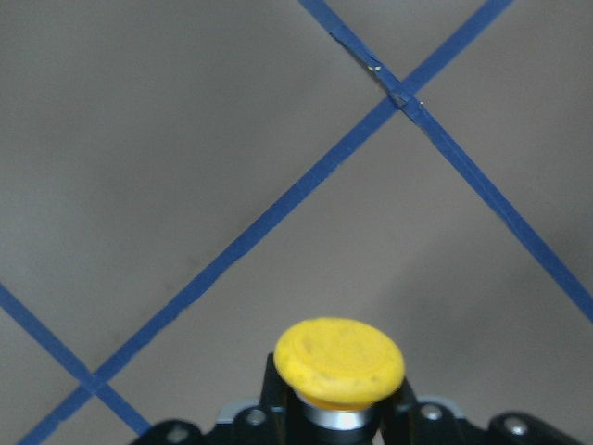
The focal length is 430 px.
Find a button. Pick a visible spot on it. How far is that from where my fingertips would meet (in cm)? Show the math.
Where the fingertips would meet: at (330, 378), depth: about 16.0 cm
Button: at (340, 363), depth: about 12.0 cm
Ahead = object depth - fingertip depth = 12.0 - 16.0 = -4.0 cm
Right of the fingertips: about 0.0 cm
Down from the fingertips: about -1.9 cm
Total distance = sqrt(ahead^2 + right^2 + down^2) = sqrt((-4.0)^2 + 0.0^2 + (-1.9)^2) = 4.4 cm
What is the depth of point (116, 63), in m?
0.230
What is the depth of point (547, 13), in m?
0.231
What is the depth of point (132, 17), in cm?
22.8
